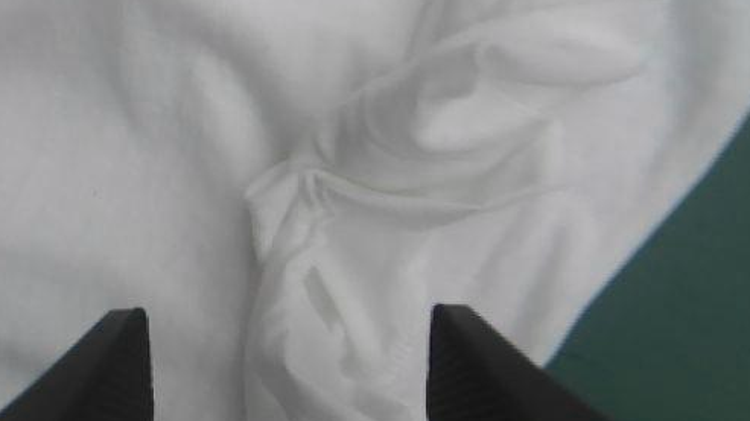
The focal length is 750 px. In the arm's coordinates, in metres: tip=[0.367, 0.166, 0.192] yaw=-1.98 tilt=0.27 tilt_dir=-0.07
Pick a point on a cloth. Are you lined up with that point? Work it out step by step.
Cloth: at (63, 43)
Where the gripper would land: (305, 238)
Error right in the picture: about -0.070 m
Error up in the picture: about 0.054 m
Picture right, in the arm's axes = (cos(yaw), sin(yaw)) = (cos(-1.98), sin(-1.98)) = (-0.398, -0.917)
Picture up, in the arm's axes = (-sin(yaw), cos(yaw)) = (0.917, -0.398)
Move = error right * picture right + error up * picture up = -0.070 * (-0.398, -0.917) + 0.054 * (0.917, -0.398) = (0.077, 0.043) m
Goal = tip + move = (0.367, 0.166) + (0.077, 0.043) = (0.444, 0.209) m
Distance to move = sqrt(0.077^2 + 0.043^2) = 0.088 m
Lined up (within 0.02 m)? 0.088 >= 0.02, so no
